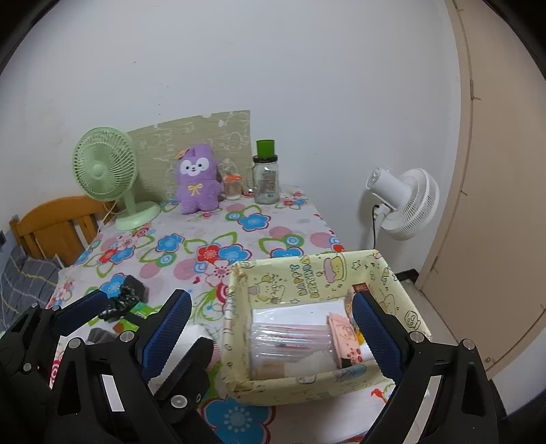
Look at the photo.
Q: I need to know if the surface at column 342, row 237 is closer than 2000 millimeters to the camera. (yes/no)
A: yes
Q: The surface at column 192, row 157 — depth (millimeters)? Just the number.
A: 607
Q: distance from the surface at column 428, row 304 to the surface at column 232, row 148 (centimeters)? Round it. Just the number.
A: 148
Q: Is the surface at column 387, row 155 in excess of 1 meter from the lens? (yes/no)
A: no
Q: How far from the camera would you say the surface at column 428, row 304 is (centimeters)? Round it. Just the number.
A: 107
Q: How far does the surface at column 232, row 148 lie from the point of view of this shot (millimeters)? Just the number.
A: 670
